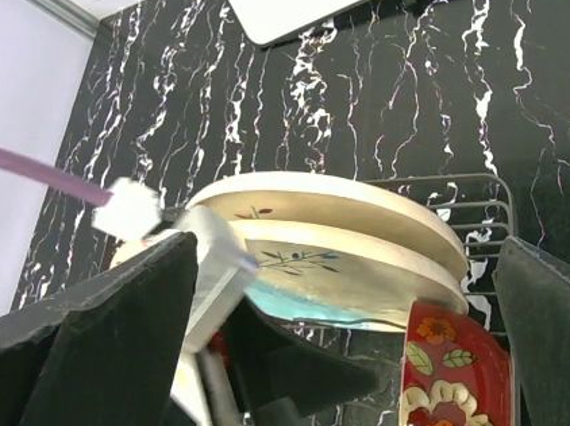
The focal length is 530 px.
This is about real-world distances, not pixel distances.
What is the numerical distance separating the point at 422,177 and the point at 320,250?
0.224 m

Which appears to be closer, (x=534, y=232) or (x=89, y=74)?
(x=534, y=232)

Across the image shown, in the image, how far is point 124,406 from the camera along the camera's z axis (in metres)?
0.112

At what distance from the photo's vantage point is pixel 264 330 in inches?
11.17

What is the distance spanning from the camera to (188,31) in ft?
2.678

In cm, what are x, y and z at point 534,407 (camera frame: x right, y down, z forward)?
(5.6, 4.4, 11.5)

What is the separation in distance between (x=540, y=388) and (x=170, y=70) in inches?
30.50

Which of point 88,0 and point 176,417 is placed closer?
point 176,417

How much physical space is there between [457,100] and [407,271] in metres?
0.260

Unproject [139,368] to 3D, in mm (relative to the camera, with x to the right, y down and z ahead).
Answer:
(-30, 33, 118)

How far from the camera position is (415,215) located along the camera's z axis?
314 mm

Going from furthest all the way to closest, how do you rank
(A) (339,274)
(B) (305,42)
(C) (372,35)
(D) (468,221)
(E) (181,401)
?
1. (B) (305,42)
2. (C) (372,35)
3. (D) (468,221)
4. (A) (339,274)
5. (E) (181,401)

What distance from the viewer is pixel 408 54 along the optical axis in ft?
1.797

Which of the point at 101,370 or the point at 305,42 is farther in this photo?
the point at 305,42

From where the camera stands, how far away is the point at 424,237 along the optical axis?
320 millimetres

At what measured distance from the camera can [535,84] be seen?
449 millimetres

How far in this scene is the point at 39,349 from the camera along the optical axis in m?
0.083

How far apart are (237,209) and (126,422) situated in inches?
8.90

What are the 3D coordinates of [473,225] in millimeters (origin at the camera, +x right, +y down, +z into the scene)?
(162, 11, 442)

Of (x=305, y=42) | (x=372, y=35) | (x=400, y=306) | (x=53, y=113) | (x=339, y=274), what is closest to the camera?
(x=339, y=274)

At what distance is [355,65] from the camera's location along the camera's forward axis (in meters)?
0.588

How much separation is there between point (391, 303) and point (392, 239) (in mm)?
69

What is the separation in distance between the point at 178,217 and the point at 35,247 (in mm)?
744
